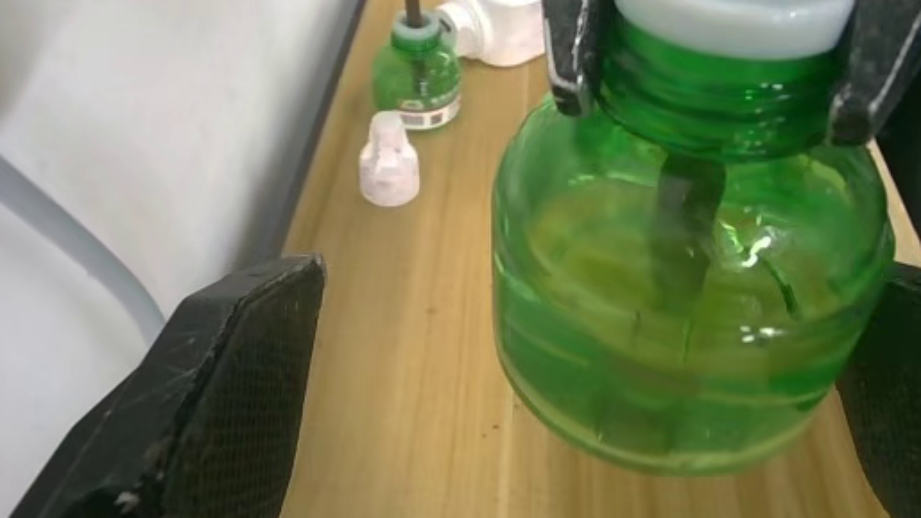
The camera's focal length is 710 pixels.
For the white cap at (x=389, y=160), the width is 25 mm.
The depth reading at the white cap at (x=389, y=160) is 314 mm.
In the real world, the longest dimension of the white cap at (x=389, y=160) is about 42 mm.
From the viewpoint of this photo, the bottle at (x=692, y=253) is 75 mm away.
